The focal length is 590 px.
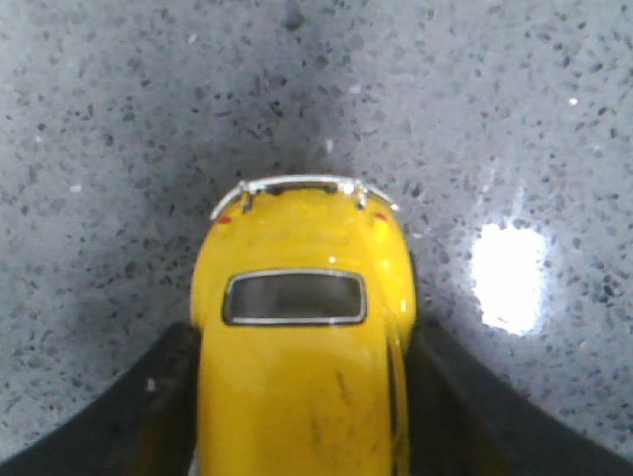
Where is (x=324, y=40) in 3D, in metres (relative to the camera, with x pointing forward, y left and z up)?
(0.128, -0.002, 0.043)

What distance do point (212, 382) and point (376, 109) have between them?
0.07 metres

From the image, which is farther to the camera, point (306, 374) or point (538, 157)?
point (538, 157)

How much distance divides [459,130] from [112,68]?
7.7cm

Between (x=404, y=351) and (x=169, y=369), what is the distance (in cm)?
4.0

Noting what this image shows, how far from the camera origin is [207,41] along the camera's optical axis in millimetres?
129

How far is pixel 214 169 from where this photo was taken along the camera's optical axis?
0.13 m

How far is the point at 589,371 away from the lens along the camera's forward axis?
0.13 m

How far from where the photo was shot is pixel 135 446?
0.230 ft

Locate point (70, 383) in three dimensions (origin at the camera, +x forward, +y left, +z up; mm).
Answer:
(135, 56, -33)

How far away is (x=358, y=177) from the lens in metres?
0.13

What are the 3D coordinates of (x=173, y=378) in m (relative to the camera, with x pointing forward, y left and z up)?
(0.087, 0.021, -0.021)

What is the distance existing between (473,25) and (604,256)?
0.180 ft

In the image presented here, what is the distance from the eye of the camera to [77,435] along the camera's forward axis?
0.07m

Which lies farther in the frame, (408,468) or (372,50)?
(372,50)

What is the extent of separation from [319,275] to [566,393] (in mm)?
66

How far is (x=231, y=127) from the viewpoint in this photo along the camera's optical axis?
0.426ft

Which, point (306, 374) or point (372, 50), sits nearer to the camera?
point (306, 374)

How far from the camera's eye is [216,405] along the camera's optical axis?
0.09 m

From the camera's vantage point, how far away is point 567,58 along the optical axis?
12.4 cm

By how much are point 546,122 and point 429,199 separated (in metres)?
0.03
